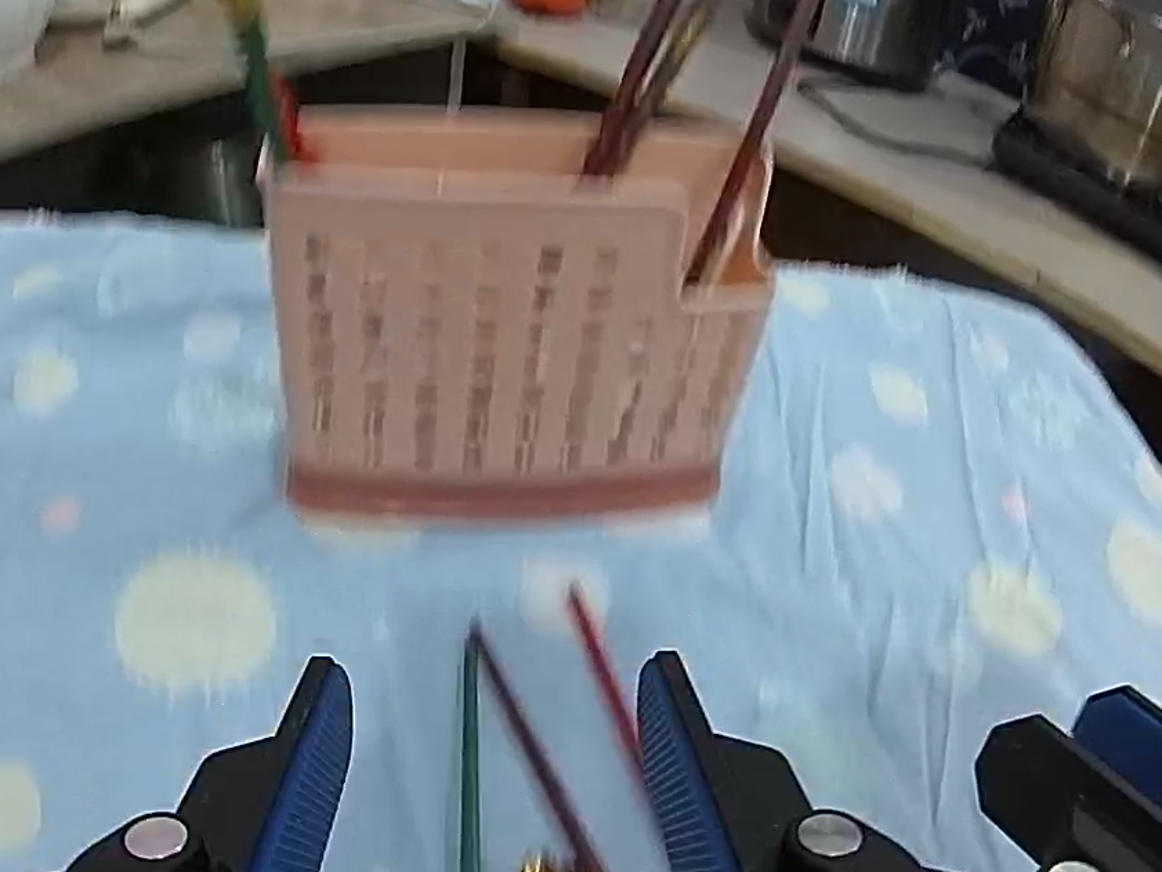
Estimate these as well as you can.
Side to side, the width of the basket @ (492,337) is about 177 mm.
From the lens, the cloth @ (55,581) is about 297 mm away.
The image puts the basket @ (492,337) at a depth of 293 mm.
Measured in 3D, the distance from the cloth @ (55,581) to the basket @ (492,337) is 192 mm.
